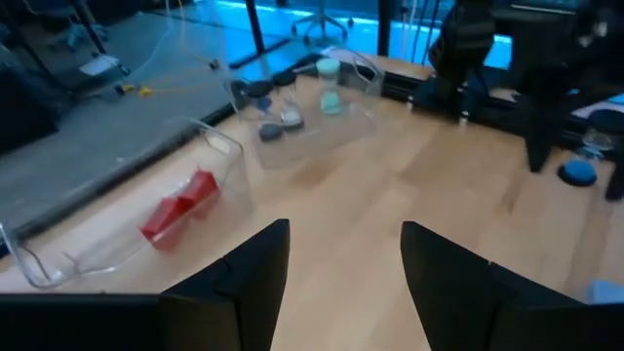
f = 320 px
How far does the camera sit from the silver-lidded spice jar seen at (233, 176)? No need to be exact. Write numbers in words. Silver-lidded spice jar not visible
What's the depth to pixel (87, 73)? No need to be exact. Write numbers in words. Two hundred eighty-five centimetres
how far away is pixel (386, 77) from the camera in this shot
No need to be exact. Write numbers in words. Seventy centimetres
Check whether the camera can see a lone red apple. No
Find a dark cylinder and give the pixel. (582, 173)
